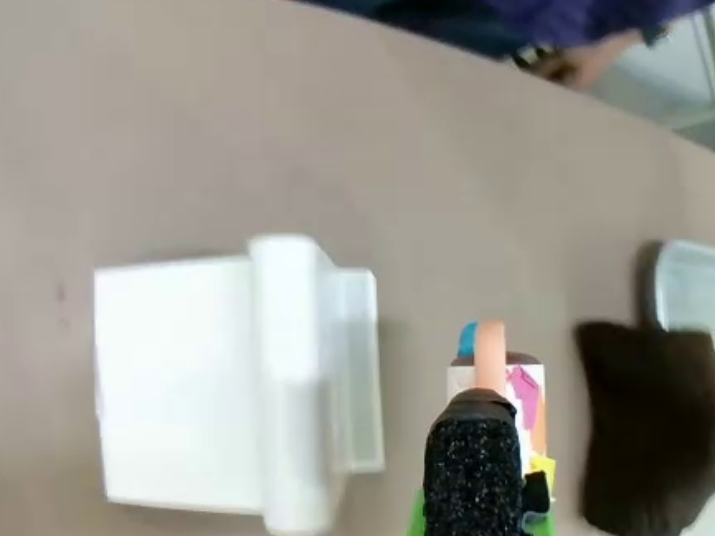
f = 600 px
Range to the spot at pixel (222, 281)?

24.6 cm.

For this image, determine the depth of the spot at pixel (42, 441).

Somewhere near 24.1 cm.

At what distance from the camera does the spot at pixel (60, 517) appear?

Roughly 23.8 cm.

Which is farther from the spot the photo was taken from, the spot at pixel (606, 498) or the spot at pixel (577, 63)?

That would be the spot at pixel (577, 63).

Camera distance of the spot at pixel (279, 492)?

About 21.4 cm from the camera.

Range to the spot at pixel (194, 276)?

Close to 25.0 cm.

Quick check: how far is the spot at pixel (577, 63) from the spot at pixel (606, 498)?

Somewhere around 45.5 cm.

